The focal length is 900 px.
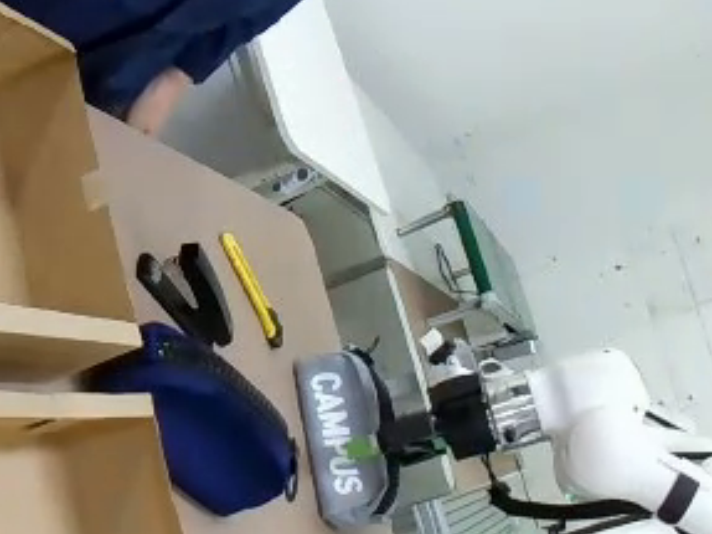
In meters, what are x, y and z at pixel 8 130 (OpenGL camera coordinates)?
(-0.269, 0.112, -0.666)

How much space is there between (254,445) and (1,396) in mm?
348

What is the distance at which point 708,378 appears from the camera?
323.2 centimetres

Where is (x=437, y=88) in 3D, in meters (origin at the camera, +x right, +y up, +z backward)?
(0.311, 0.679, -3.364)

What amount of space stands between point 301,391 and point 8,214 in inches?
19.47

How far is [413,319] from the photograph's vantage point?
2.183 m

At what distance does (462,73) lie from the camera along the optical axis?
3308 millimetres

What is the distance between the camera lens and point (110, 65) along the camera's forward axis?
0.901 meters

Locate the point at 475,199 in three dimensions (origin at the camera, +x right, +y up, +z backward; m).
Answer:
(0.495, 0.283, -3.725)

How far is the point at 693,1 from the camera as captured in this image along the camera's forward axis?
317.0 centimetres

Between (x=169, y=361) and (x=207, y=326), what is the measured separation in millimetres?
218

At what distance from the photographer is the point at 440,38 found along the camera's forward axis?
10.153ft

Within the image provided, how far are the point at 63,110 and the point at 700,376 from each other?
3054mm

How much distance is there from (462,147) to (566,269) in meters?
0.696

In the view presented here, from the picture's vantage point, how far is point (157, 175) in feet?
2.973

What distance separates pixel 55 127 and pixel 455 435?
562 millimetres

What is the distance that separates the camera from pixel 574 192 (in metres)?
3.592

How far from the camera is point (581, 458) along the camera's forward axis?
0.949 metres
